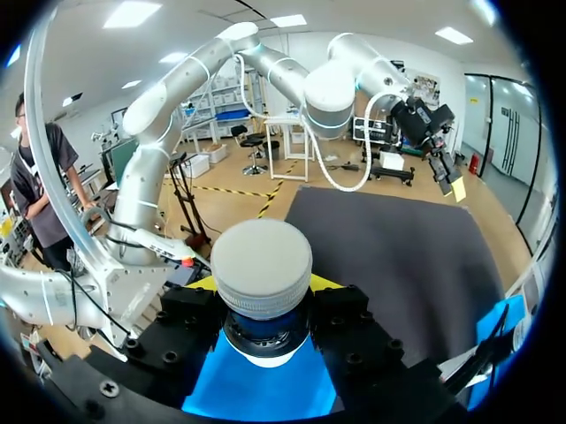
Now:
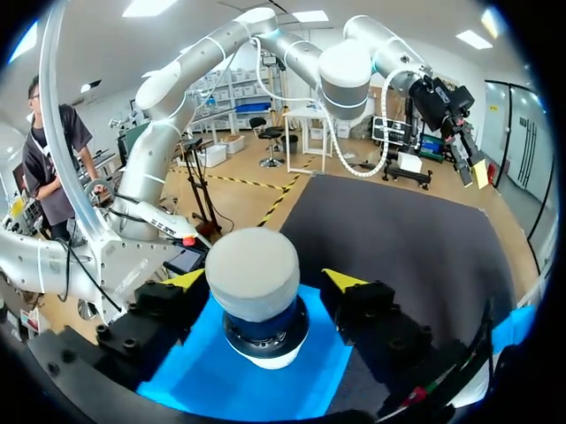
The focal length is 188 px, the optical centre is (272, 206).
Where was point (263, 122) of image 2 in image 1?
[245, 129]
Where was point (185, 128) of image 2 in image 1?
[173, 150]
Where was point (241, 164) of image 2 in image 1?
[225, 173]
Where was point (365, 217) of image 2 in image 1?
[351, 228]
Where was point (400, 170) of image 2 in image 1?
[382, 169]
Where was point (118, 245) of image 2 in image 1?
[120, 272]
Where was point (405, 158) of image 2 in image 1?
[387, 157]
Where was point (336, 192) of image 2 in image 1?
[322, 204]
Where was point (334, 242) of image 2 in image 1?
[324, 254]
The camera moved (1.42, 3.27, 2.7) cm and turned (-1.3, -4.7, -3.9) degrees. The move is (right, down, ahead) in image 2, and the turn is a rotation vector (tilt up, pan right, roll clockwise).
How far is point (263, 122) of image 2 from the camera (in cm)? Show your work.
Same point in image 1: (245, 129)
Lens distortion: too large to triangulate
Estimated depth ≈ 249.3 cm
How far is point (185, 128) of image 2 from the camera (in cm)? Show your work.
Same point in image 1: (173, 150)
Lens distortion: too large to triangulate
Estimated depth ≈ 45.4 cm
